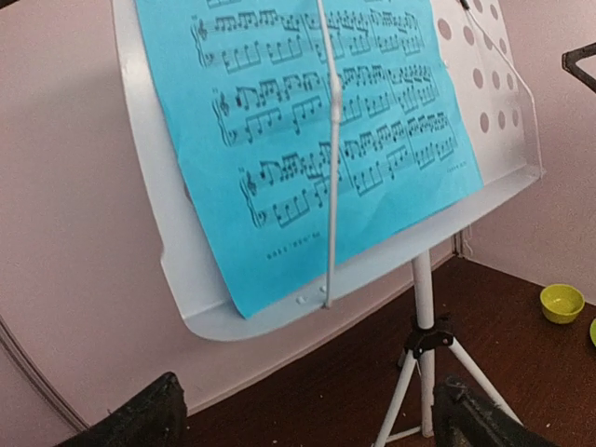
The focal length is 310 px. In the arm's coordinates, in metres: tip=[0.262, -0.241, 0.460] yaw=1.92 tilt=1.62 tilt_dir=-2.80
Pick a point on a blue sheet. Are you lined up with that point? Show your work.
Blue sheet: at (238, 65)
Where the gripper would land if lowered vertically: below the image
Error right in the image ≈ -0.008 m
Error up in the image ≈ 0.085 m
Image right, in the arm's axes = (cos(yaw), sin(yaw)) = (cos(1.92), sin(1.92)) = (-0.342, 0.940)
Image up, in the arm's axes = (-sin(yaw), cos(yaw)) = (-0.940, -0.342)
Move = error right × image right + error up × image up = -0.008 × (-0.342, 0.940) + 0.085 × (-0.940, -0.342) = (-0.077, -0.037) m
Target = tip + move = (0.262, -0.241) + (-0.077, -0.037) = (0.185, -0.278) m
Length of the move = √((-0.077)² + (-0.037)²) = 0.085 m
Lined up (within 0.02 m)? 0.085 ≥ 0.02, so no
